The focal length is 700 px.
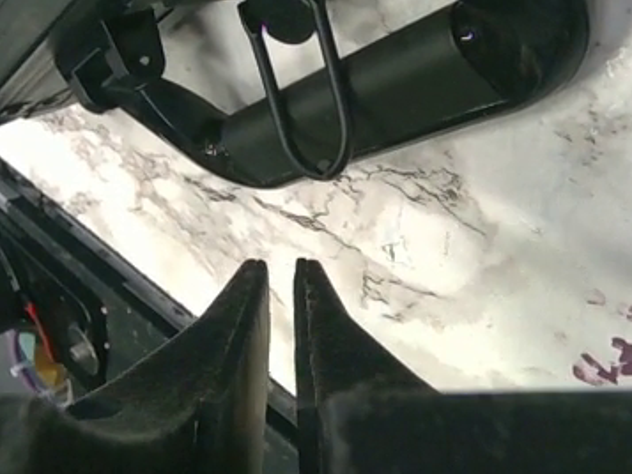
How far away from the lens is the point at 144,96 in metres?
0.196

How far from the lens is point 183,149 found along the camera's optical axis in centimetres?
21.1

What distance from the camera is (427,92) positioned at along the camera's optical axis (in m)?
0.147

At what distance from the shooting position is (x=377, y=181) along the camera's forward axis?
0.195 m

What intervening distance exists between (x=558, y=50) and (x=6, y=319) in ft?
1.246

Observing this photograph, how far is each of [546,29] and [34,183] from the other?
1.059 feet

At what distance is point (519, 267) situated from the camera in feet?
0.564

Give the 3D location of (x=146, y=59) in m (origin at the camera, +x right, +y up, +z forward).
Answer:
(-0.047, 0.049, 0.188)

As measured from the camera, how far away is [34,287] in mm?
414

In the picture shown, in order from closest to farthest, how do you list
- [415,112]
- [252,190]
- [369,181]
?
1. [415,112]
2. [369,181]
3. [252,190]

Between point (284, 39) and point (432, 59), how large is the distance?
4.4 cm

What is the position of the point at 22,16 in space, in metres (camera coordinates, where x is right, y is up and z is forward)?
(-0.065, 0.049, 0.150)

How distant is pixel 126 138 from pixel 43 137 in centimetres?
8.6

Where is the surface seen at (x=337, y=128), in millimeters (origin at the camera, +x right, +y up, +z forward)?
(5, 27, 168)

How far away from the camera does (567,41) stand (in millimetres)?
125

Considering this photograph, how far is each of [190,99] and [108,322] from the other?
8.11 inches

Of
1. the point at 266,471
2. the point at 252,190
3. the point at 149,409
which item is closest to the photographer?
the point at 149,409

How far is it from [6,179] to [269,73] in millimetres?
312

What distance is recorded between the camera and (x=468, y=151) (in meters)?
0.169

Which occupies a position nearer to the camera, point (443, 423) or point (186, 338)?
point (443, 423)

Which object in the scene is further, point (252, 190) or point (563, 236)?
point (252, 190)

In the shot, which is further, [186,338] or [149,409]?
[186,338]

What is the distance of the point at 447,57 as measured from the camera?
0.449ft
